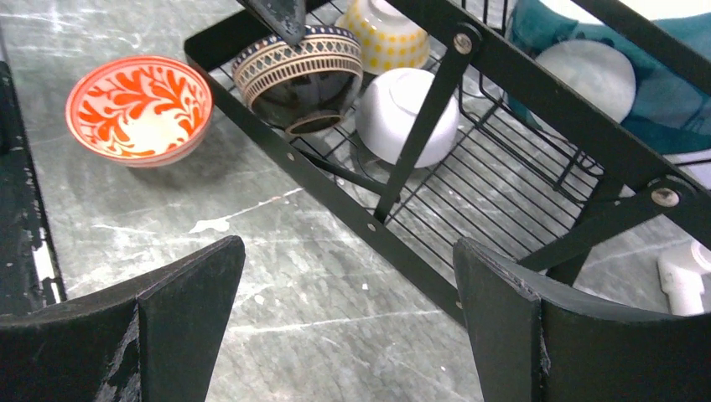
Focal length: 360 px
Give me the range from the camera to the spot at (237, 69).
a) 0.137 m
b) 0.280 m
b
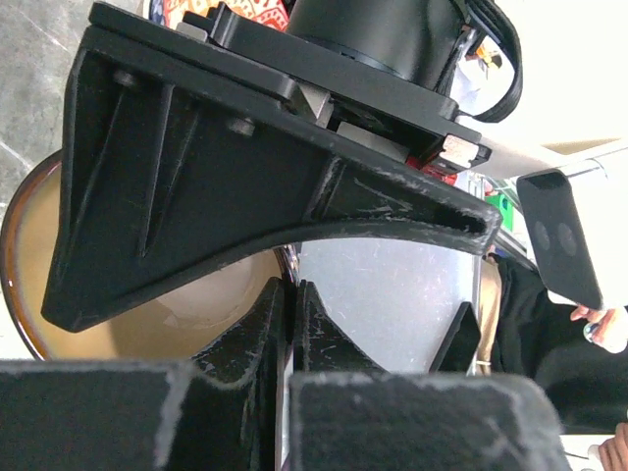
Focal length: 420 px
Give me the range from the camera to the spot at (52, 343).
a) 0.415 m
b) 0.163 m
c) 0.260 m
b
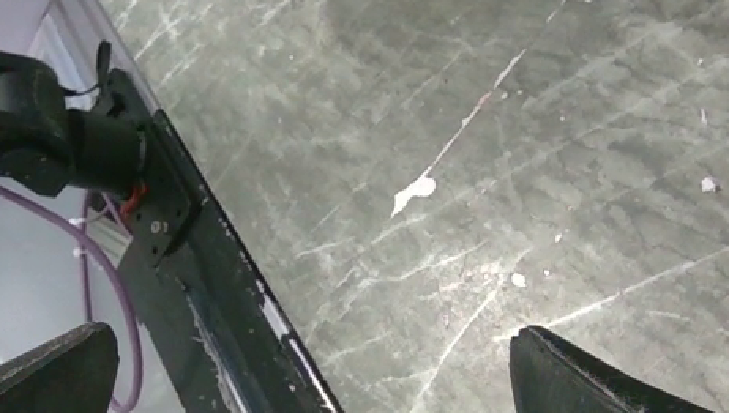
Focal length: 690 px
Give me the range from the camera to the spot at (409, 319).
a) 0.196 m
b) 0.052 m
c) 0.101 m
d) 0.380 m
d
